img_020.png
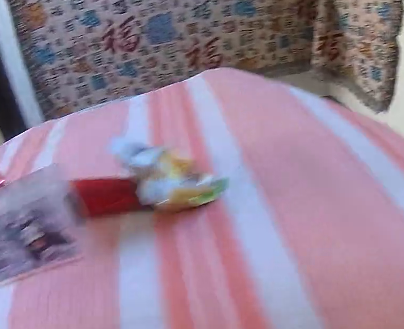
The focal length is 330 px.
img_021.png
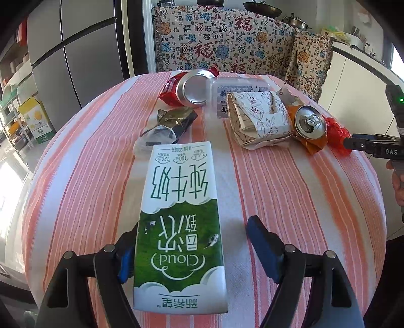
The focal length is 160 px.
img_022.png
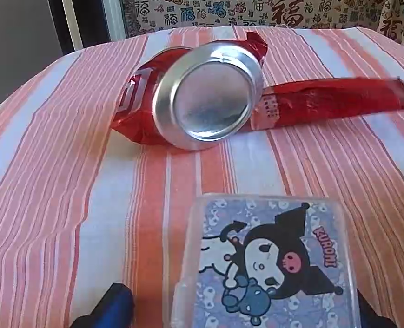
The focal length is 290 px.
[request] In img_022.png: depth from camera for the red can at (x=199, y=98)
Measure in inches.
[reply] 5.8
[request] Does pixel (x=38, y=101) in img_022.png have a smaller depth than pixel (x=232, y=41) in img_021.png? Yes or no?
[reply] yes
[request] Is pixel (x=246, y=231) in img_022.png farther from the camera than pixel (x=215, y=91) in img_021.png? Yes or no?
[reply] no
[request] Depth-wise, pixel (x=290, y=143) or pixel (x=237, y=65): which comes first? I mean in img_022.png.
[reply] pixel (x=237, y=65)
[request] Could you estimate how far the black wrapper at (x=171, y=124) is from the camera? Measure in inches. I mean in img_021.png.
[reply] 6.0
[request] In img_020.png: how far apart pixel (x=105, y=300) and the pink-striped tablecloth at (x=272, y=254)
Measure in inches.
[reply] 4.0
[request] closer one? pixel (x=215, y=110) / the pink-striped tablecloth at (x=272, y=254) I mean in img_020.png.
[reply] pink-striped tablecloth at (x=272, y=254)
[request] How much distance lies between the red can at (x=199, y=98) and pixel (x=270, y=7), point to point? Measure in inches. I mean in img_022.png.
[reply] 35.6
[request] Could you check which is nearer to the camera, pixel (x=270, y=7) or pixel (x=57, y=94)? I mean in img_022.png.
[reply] pixel (x=57, y=94)
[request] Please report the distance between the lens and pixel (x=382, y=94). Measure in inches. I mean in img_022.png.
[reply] 6.3
